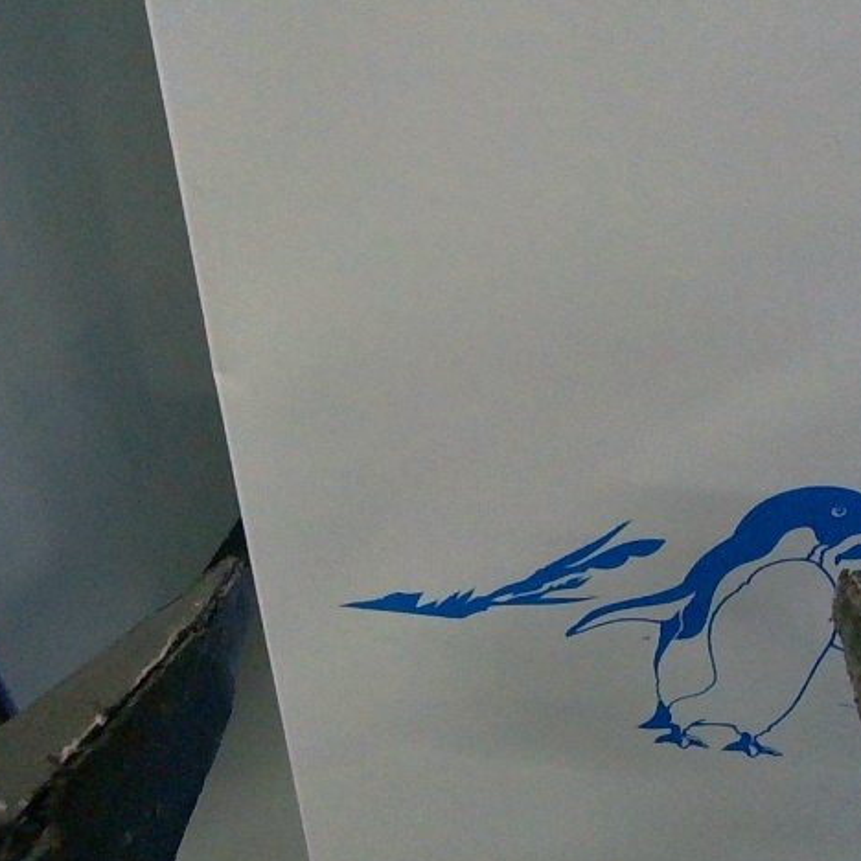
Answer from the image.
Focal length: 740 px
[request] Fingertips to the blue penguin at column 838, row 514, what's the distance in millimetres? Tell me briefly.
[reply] Estimated at 159 mm.
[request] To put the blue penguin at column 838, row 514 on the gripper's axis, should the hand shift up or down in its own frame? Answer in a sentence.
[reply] Move down.
